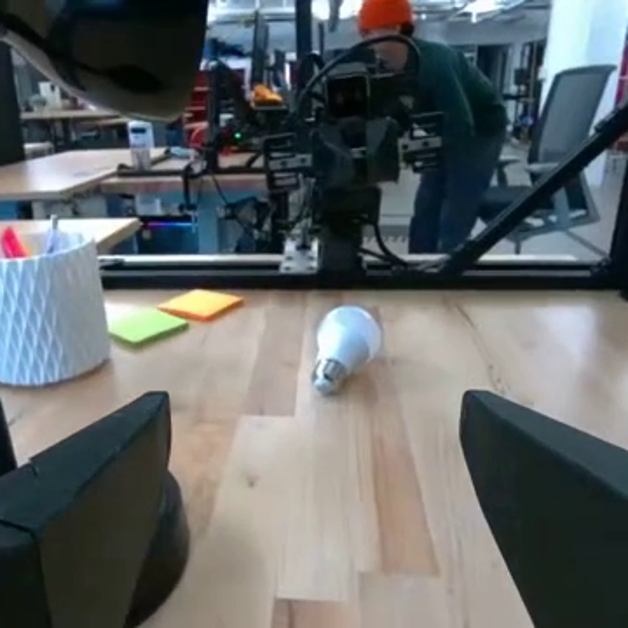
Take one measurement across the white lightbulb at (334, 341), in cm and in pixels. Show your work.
Real size ≈ 5.4 cm
Edges: (320, 325), (358, 368)
Apparent size = √((358 - 320)² + (368 - 325)²) = 57 px
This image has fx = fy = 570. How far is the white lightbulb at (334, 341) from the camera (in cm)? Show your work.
Depth = focal length × real size / apparent size = 570 × 5.4 / 57 = 54.0 cm
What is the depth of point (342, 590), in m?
0.292
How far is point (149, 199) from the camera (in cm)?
239.0
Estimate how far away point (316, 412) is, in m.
0.460
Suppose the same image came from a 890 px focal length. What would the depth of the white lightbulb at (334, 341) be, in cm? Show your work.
Depth = focal length × real size / apparent size = 890 × 5.4 / 57 = 84.3 cm
